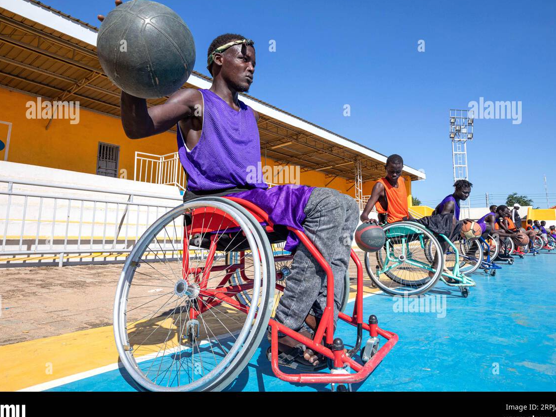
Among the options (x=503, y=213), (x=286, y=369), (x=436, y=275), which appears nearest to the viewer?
(x=286, y=369)

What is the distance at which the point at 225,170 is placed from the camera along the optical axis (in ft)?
6.28

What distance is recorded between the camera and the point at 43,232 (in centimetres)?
675

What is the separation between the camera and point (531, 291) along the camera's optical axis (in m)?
4.59

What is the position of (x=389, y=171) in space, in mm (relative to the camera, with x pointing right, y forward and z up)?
(1635, 4917, 552)

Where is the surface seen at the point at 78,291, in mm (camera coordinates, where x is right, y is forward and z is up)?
(-2420, 4054, -997)

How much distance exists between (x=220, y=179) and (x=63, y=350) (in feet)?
4.95

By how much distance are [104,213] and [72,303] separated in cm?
424

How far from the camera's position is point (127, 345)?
159 centimetres

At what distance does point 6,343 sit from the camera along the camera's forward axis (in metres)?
2.23

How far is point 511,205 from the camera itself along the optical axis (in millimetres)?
64697

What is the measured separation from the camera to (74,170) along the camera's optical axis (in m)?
14.0

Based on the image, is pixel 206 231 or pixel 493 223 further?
pixel 493 223

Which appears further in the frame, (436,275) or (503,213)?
(503,213)

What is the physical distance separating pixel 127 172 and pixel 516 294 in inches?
608

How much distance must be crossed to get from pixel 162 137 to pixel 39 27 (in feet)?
27.0

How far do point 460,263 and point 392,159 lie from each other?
395 cm

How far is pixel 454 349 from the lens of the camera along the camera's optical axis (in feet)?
7.43

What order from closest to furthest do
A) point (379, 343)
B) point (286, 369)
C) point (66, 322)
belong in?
1. point (286, 369)
2. point (379, 343)
3. point (66, 322)

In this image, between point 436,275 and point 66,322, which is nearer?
point 66,322

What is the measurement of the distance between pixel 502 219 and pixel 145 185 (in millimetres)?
10910

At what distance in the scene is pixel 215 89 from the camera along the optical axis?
2.22 metres

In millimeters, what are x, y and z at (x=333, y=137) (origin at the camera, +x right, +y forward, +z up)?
(2983, 18064, 3863)
